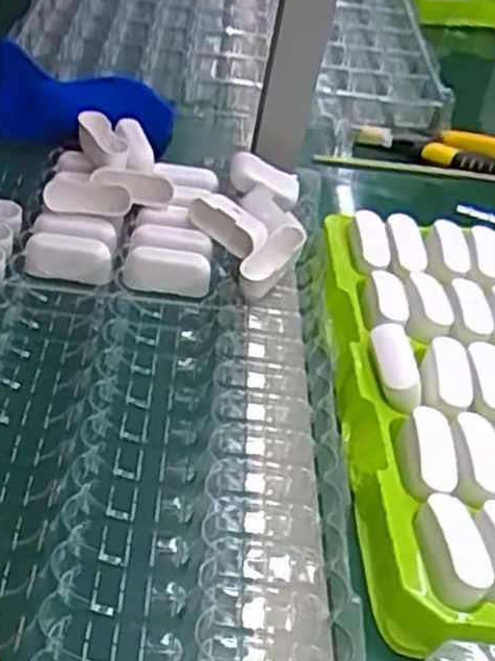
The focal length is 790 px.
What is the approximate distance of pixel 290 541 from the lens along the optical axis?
0.438 m

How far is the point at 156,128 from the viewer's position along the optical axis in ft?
2.430

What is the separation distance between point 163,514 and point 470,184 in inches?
21.59

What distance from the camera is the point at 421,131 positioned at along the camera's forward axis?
86.0 cm

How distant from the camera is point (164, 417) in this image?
0.504m

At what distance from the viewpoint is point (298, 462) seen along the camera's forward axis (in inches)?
19.31

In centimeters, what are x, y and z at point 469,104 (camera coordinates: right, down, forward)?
(28.4, -28.5, 113.9)

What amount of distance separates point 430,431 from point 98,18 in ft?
2.406

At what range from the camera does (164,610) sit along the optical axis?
1.278 feet

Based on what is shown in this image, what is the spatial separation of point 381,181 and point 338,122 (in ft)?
0.260

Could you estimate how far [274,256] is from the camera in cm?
60.6

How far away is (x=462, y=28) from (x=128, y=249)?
0.759 meters

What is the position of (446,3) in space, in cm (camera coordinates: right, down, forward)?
(25.6, -42.1, 117.4)

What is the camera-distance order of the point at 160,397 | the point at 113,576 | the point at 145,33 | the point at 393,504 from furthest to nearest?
the point at 145,33 → the point at 160,397 → the point at 393,504 → the point at 113,576

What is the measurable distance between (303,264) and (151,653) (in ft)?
1.176

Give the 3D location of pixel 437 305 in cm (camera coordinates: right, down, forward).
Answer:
(13.6, -1.5, 60.5)

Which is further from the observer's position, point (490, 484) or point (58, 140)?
point (58, 140)

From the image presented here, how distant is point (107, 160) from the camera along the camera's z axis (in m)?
0.648

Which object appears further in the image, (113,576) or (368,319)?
(368,319)

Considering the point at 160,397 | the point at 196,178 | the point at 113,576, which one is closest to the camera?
the point at 113,576

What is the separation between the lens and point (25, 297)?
0.566 m

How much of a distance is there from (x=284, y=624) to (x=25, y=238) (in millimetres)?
346

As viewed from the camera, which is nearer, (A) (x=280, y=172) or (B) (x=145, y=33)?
(A) (x=280, y=172)
